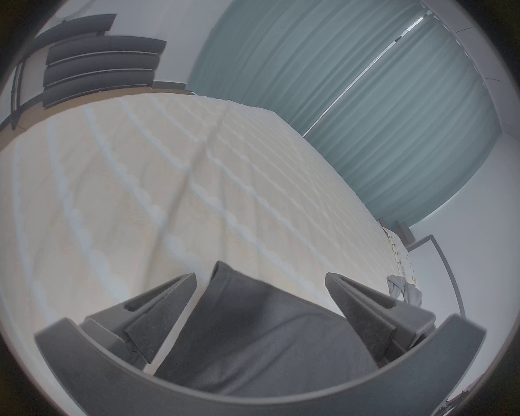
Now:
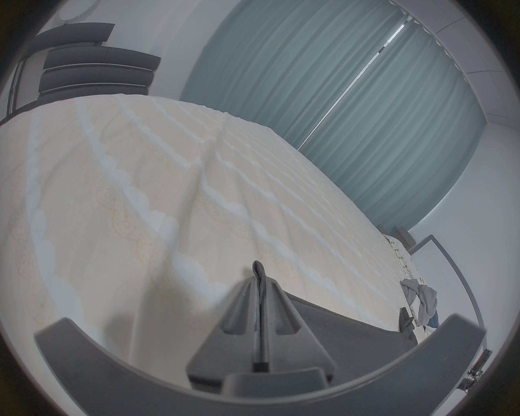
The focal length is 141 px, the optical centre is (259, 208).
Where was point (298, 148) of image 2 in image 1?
[304, 134]
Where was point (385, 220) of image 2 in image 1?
[387, 213]
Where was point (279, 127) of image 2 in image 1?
[286, 111]
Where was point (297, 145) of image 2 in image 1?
[303, 131]
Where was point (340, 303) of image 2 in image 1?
[294, 284]
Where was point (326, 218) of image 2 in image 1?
[308, 209]
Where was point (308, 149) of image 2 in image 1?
[314, 136]
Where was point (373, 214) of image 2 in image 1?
[375, 206]
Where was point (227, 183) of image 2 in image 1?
[211, 179]
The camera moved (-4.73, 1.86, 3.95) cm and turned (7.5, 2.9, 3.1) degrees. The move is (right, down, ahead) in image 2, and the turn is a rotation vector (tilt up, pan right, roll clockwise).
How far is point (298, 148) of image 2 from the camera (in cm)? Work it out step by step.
Match in image 1: (304, 134)
Lens distortion: too large to triangulate
Depth ≈ 128.5 cm
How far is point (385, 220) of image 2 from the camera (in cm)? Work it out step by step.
Match in image 1: (387, 213)
Lens distortion: too large to triangulate
Depth ≈ 130.2 cm
